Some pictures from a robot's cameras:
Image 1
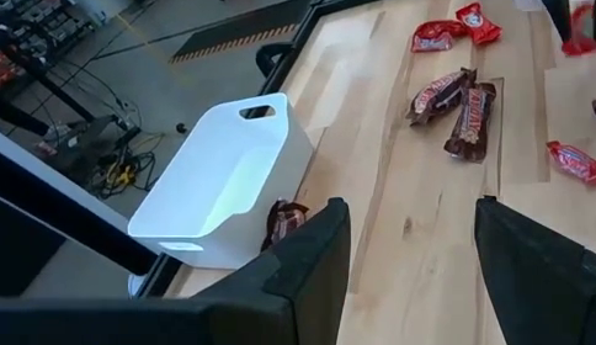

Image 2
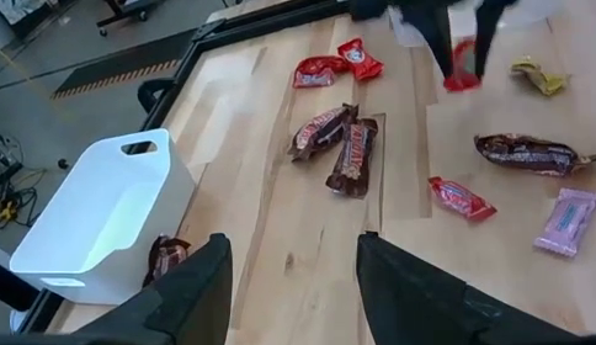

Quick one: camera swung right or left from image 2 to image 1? left
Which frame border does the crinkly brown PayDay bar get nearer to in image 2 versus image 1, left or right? left
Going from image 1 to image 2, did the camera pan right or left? right
